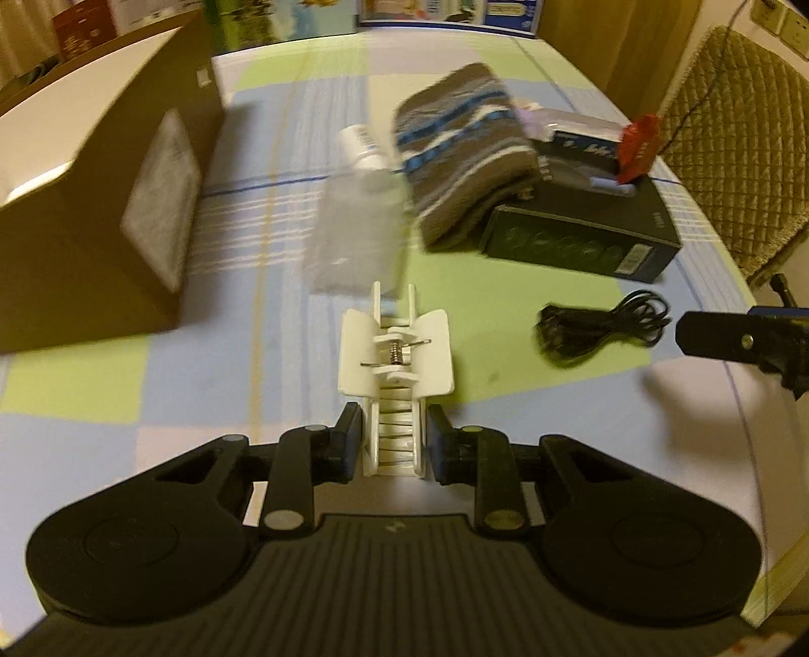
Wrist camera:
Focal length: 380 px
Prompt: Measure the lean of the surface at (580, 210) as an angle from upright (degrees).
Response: 87

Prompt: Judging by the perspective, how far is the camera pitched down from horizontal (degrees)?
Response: 62

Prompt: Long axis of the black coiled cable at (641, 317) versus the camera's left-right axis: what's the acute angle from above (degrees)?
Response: 12

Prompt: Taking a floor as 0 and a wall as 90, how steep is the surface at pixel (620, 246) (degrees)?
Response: 88

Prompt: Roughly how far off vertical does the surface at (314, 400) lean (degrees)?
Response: 90

